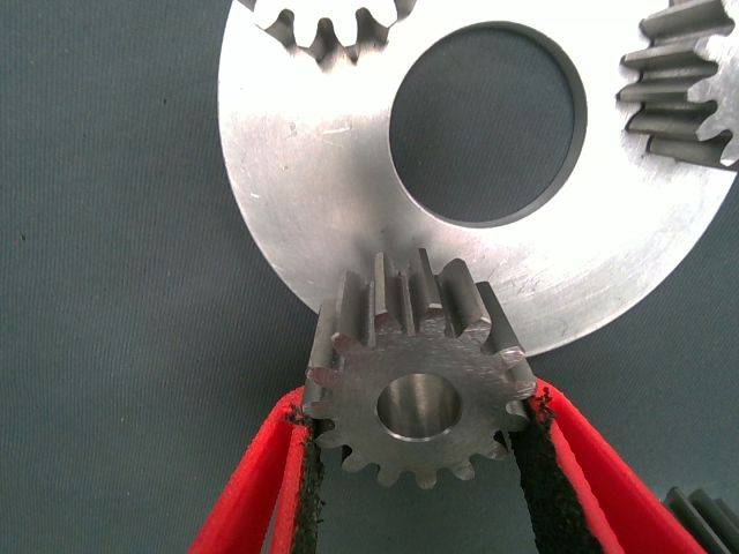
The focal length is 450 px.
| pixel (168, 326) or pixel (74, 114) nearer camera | Pixel (74, 114) |
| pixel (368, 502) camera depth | 17 cm |
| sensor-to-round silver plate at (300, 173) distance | 11 cm |
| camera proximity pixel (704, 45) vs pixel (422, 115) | Pixel (704, 45) |
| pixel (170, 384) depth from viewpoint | 15 cm |
